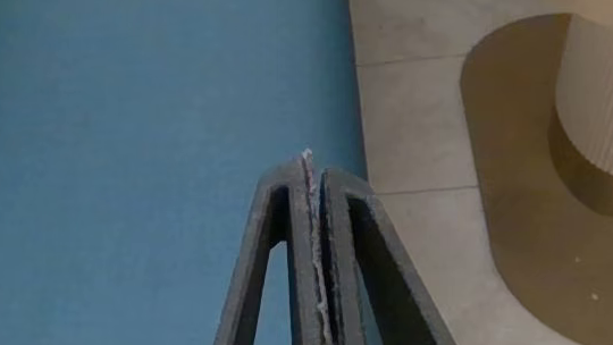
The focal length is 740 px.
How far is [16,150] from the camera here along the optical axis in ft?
2.514

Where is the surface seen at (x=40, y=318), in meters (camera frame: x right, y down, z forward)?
(-0.233, 0.128, 0.625)

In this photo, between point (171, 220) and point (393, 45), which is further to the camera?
point (393, 45)

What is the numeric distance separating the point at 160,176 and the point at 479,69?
0.870 m

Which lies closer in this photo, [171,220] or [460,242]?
[171,220]

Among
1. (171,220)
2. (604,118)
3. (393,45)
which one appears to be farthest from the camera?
(393,45)

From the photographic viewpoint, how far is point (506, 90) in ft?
4.546

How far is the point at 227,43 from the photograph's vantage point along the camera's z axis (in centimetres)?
83.2

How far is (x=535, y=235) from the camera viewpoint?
1.176 m

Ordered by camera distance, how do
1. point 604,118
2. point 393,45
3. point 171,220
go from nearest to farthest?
point 171,220 → point 604,118 → point 393,45

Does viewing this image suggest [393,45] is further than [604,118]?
Yes

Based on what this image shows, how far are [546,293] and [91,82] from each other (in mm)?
711

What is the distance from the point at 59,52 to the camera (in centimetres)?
86.5

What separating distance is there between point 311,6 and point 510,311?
21.22 inches

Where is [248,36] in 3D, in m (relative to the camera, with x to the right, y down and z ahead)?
(-0.068, -0.150, 0.836)

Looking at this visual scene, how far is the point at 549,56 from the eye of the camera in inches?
56.39

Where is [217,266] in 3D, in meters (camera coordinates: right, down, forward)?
(-0.079, 0.082, 0.642)

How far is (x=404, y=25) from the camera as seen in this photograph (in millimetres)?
1529

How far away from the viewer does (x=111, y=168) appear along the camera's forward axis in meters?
0.731

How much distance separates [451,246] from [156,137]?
58.5 cm

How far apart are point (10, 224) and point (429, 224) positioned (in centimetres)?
70.1

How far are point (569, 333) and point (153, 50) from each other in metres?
0.689

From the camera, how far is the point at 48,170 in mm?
740
